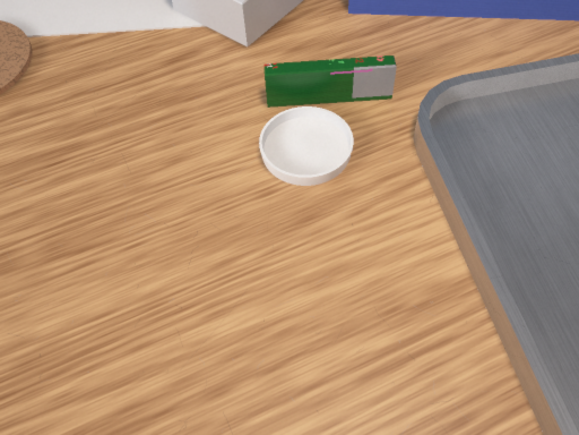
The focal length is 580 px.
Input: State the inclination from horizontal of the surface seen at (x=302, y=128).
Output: Approx. 0°
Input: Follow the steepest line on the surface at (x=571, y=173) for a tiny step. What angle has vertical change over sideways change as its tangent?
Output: Approx. 0°
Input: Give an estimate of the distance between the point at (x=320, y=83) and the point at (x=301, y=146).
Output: Approx. 1.7 inches
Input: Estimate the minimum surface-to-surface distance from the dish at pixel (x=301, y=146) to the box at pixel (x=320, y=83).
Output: Approx. 0.4 inches
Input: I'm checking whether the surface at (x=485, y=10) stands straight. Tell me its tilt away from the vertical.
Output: Approx. 0°
